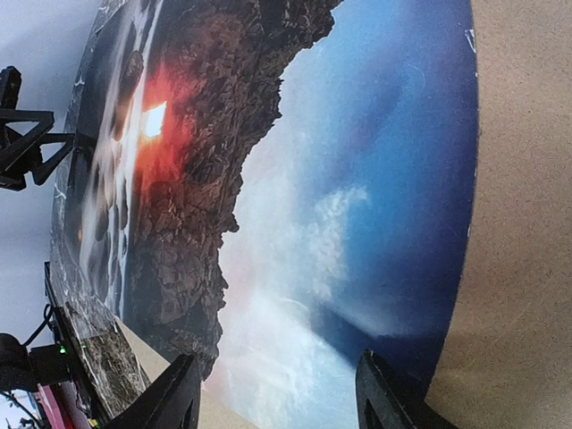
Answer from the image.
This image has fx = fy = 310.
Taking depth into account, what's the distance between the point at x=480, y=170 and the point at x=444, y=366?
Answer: ~2.4 in
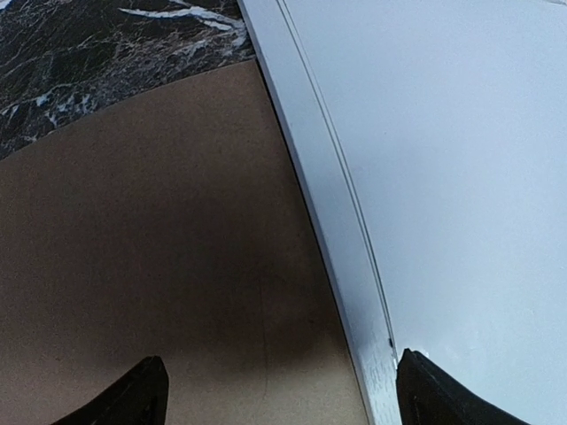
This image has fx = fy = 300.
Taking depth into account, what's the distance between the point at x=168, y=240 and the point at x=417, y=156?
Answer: ~4.9 in
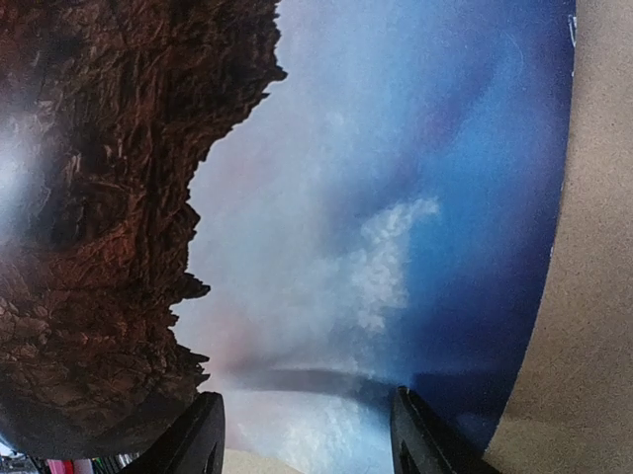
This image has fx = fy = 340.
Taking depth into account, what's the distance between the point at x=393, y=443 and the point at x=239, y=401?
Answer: ~3.1 in
